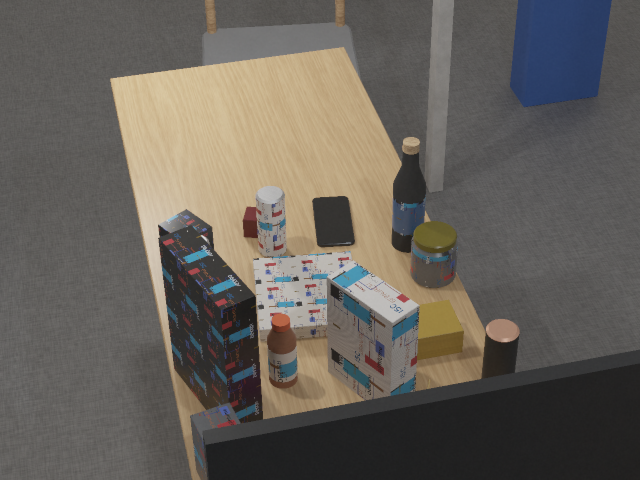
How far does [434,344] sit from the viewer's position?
6.937 feet

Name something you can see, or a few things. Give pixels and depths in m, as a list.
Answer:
- box [371, 334]: 1.952 m
- bottle [282, 353]: 2.031 m

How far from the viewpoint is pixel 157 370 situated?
3271 mm

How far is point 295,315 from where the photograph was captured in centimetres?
217.8

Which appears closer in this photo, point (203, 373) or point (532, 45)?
point (203, 373)

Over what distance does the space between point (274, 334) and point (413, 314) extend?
241 millimetres

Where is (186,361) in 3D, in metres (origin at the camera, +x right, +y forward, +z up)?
(-0.217, 2.044, -0.198)

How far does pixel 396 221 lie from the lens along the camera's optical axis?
2.317m

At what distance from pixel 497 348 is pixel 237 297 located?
0.439m

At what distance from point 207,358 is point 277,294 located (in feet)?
1.009

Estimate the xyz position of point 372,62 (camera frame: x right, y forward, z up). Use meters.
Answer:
(0.186, 4.444, 0.627)

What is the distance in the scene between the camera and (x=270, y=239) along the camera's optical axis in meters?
2.311

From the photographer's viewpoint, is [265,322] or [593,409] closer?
[593,409]

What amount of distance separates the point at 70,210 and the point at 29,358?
2.084 feet

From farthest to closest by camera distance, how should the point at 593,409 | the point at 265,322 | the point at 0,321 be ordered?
the point at 0,321 → the point at 265,322 → the point at 593,409

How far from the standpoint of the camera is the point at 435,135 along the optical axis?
3711 mm

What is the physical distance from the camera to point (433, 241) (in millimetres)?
2221

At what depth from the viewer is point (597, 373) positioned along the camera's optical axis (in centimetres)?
137.2
